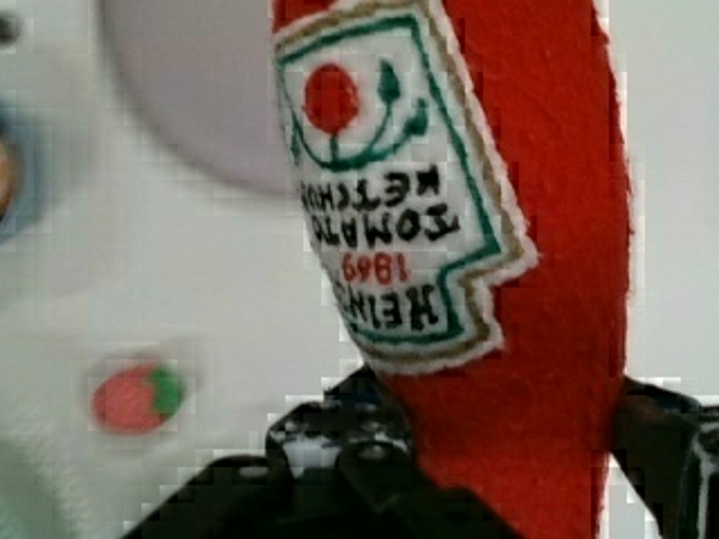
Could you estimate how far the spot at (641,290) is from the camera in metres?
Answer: 0.442
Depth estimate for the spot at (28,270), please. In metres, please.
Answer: 0.471
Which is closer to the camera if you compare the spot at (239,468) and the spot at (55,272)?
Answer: spot at (239,468)
